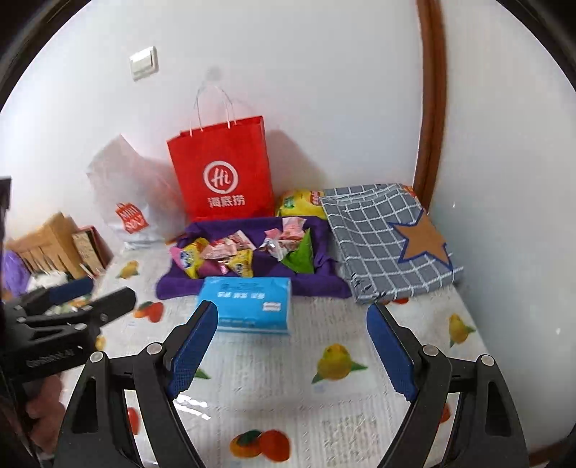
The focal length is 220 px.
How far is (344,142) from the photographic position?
55.2 cm

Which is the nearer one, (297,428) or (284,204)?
(297,428)

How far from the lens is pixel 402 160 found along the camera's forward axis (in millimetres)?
587

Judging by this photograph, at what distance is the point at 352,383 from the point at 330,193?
459mm

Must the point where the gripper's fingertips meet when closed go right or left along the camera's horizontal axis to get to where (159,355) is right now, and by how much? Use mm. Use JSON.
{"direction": "left", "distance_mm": 52}

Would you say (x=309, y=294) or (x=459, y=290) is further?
(x=459, y=290)

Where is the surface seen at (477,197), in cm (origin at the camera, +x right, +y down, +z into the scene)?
(45.2, -11.7, 39.1)

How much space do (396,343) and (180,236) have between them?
61.6 centimetres

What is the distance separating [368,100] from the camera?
1.541 feet

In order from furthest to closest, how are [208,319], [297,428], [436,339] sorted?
[436,339] > [297,428] > [208,319]

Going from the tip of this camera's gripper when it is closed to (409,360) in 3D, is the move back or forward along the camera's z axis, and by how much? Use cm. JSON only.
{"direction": "back", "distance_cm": 6.2}

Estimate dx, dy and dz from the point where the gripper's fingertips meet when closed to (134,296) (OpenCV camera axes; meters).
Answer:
(-0.119, 0.001, 0.003)

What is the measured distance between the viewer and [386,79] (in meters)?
0.42

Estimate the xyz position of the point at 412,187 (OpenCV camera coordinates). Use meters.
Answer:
(0.399, -0.192, 0.646)

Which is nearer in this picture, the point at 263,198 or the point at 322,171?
the point at 263,198

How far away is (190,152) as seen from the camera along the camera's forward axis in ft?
1.43

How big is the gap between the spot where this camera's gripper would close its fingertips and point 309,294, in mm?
282

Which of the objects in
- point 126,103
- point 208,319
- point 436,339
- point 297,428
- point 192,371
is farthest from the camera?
point 126,103

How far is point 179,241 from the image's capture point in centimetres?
49.7

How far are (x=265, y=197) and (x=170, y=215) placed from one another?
26.4cm

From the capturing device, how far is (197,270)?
16.62 inches

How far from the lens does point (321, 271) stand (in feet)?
1.35

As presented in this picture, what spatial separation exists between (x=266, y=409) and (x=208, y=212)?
0.47 m

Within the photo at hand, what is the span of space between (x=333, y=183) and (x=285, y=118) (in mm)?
238

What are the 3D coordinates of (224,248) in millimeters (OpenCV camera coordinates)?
(-139, 7, 445)

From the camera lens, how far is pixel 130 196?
1.414 feet

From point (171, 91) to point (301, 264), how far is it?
1.790 ft
